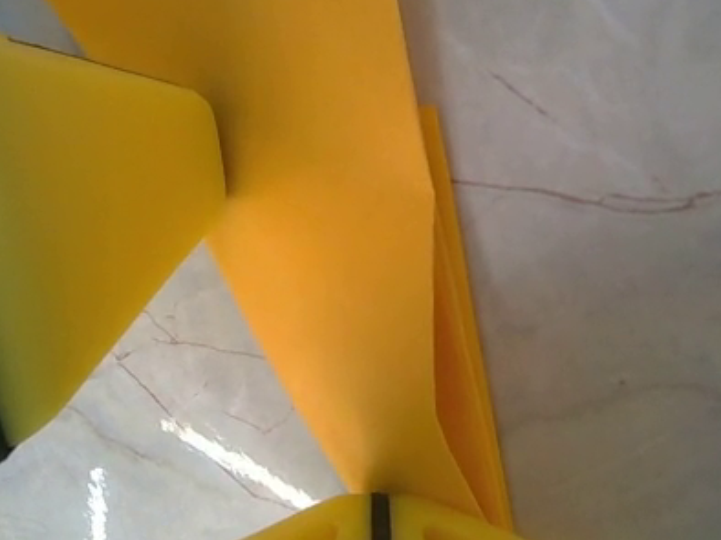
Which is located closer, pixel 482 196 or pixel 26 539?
pixel 482 196

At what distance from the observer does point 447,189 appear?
7.6cm

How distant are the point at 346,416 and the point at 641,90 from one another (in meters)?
0.051

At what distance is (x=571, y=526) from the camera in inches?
3.20

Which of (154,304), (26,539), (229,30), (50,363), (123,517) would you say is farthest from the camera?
(26,539)

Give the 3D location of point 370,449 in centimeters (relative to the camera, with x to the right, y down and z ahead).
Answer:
(0.1, 2.2, 9.0)

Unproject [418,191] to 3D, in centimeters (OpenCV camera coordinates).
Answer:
(0.6, -0.8, 7.7)

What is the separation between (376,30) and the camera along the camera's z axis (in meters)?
0.074

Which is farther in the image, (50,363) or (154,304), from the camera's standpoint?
(154,304)

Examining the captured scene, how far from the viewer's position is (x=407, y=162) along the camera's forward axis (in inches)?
3.02

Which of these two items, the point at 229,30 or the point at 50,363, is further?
the point at 229,30

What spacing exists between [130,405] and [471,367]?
63 mm

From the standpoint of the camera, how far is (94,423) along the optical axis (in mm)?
124

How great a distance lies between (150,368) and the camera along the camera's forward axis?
111 mm

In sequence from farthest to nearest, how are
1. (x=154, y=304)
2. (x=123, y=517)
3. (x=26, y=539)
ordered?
1. (x=26, y=539)
2. (x=123, y=517)
3. (x=154, y=304)

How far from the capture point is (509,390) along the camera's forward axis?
8.0 centimetres

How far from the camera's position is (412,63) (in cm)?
7.4

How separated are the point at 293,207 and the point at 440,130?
0.021m

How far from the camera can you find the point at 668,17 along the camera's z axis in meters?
0.061

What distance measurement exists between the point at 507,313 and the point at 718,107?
2.9 centimetres

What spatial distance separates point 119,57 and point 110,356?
47 mm

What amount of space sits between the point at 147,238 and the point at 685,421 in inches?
2.24

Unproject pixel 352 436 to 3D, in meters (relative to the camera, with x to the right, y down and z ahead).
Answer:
(-0.001, 0.021, 0.091)
